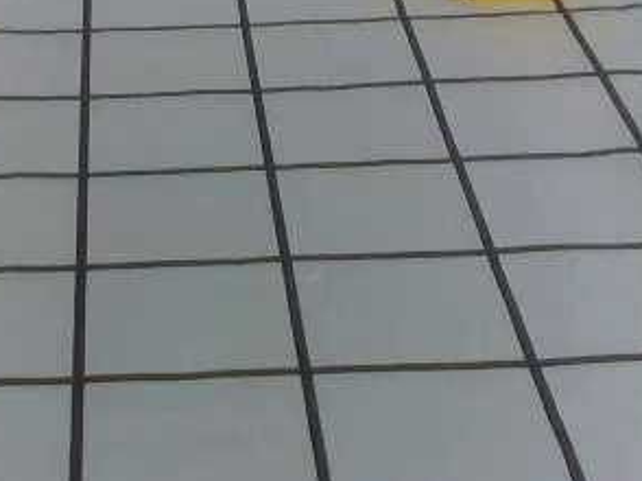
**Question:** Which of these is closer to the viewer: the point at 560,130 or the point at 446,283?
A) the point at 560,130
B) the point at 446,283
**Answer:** B)

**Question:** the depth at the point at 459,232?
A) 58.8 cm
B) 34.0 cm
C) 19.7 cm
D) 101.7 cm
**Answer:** B)

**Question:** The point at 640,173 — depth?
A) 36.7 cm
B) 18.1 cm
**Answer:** A)

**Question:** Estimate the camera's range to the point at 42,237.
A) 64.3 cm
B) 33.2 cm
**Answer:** B)

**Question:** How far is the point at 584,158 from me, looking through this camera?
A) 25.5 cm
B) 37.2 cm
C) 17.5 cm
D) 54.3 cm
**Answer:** B)

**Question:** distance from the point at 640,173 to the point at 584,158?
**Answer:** 1.5 cm.

